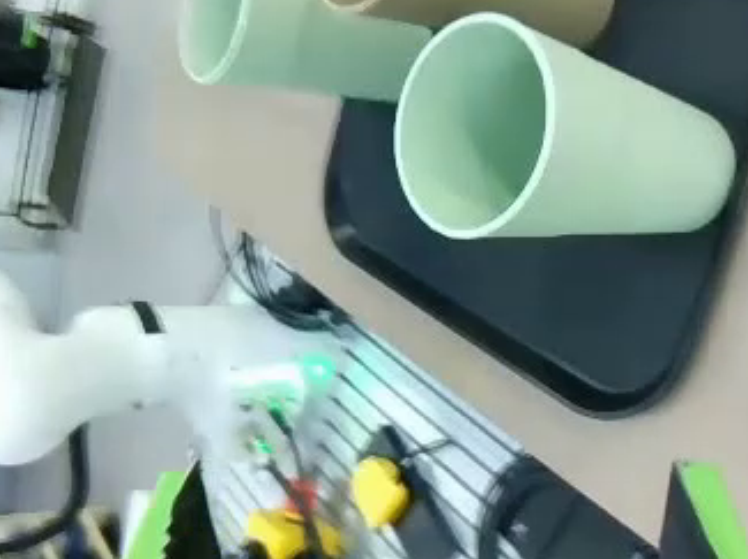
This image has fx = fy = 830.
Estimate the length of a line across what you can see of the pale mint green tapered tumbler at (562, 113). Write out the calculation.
True size ~ 7.6 cm
Opposite edges: (560, 42), (566, 233)
Size in pixels = sqrt((566 - 560)**2 + (233 - 42)**2) = 191 px
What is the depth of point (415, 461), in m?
0.797
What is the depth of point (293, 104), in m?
0.711
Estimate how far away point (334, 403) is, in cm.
90.1
